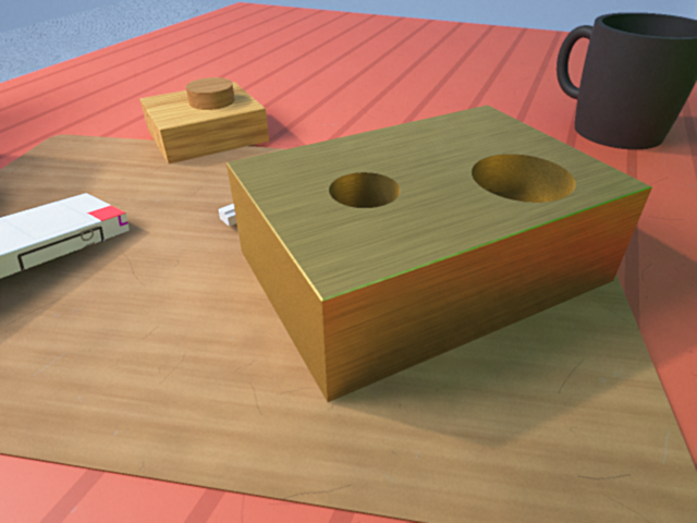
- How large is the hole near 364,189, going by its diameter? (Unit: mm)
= 34
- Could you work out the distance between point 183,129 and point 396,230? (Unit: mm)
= 237
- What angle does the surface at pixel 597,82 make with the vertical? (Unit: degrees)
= 4
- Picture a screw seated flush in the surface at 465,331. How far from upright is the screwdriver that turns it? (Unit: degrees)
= 90
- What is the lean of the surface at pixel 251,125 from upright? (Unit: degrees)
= 0
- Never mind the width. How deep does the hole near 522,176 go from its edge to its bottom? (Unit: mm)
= 23
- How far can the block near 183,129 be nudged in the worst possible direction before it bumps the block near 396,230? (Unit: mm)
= 136
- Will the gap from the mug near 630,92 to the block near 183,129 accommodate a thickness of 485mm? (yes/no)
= no
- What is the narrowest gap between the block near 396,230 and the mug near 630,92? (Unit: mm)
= 127
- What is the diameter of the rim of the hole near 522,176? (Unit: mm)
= 49
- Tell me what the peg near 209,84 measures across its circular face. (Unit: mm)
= 37
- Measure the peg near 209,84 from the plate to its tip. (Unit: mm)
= 14
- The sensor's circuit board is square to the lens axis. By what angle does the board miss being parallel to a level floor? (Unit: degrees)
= 52
